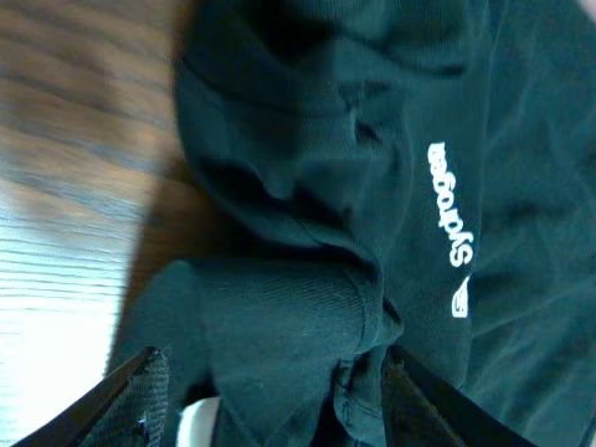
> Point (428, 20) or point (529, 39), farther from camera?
point (529, 39)
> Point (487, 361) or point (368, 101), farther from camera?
point (487, 361)
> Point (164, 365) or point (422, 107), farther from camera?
point (422, 107)
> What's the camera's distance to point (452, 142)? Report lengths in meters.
0.206
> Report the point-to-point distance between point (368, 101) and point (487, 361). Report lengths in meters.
0.207
